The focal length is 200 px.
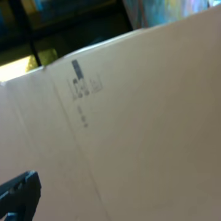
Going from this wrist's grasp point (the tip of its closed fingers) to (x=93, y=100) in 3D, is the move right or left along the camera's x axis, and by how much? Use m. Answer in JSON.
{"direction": "left", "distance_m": 0.066}

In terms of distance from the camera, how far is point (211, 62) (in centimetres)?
68.7

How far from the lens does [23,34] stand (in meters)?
2.92

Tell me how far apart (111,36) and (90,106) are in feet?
7.99

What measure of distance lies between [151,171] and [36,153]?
0.41 meters

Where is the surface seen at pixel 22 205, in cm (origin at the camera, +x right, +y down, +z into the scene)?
(-3.7, 4.0, 8.7)

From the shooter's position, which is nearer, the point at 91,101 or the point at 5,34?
the point at 91,101

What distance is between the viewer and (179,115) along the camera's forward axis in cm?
69.4

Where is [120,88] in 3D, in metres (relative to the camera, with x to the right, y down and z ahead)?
(0.037, -0.078, 0.696)

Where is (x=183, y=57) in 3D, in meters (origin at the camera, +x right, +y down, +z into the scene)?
(0.261, -0.190, 0.689)

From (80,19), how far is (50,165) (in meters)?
2.65

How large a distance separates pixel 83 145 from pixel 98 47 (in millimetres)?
343

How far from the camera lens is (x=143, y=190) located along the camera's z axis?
2.302 ft

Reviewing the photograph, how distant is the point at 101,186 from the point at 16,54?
2.78 m

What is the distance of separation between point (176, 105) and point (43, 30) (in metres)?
2.74

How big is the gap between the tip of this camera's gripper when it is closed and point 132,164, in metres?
0.63

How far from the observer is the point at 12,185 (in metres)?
0.08

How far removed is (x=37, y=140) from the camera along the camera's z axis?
705 mm

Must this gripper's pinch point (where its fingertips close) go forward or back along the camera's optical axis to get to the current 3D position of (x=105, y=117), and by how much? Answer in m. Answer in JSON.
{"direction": "forward", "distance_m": 0.606}

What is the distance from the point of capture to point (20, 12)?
2904 millimetres

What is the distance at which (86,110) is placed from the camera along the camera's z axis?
701 millimetres

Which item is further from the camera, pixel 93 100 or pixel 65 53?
pixel 65 53

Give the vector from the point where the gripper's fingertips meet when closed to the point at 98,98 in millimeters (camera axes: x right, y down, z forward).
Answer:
(-49, -76, 604)

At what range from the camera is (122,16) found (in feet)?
9.41

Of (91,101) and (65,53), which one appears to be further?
(65,53)
